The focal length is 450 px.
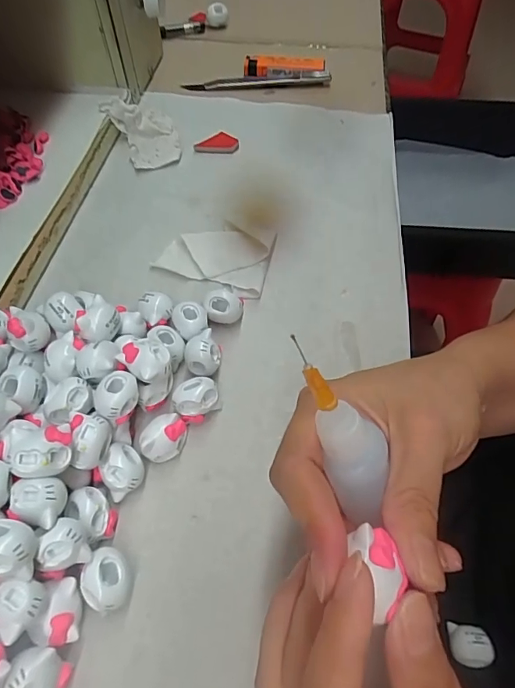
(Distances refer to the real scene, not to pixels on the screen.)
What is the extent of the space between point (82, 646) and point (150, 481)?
7.5 centimetres

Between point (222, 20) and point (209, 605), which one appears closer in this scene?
point (209, 605)

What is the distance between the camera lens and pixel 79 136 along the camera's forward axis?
37.9 cm

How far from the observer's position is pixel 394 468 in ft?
0.519

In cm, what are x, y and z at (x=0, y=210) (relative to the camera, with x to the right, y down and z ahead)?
(-18.6, -9.7, 32.6)

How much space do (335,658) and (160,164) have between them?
36.1cm

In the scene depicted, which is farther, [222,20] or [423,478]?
[222,20]

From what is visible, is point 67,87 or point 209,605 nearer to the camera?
point 209,605

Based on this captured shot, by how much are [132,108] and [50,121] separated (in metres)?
0.076

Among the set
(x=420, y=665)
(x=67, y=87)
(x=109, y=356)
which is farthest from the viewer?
(x=67, y=87)

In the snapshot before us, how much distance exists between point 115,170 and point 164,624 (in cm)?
33.2

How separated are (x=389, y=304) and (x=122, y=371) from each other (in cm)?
17.2

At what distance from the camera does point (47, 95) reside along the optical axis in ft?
1.354

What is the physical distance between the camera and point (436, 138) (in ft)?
2.381

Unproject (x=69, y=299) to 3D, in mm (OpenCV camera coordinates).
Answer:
(-108, -26, 258)

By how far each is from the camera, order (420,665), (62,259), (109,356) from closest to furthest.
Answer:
(420,665)
(109,356)
(62,259)

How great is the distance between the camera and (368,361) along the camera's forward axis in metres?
0.276

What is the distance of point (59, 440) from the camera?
7.95 inches

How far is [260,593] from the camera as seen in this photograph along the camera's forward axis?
0.691 feet

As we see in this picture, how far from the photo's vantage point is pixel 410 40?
1698 mm

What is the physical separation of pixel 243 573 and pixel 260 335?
5.35 inches

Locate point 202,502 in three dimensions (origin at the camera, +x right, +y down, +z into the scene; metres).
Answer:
(-0.028, 0.082, 0.233)

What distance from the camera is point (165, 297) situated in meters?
0.281
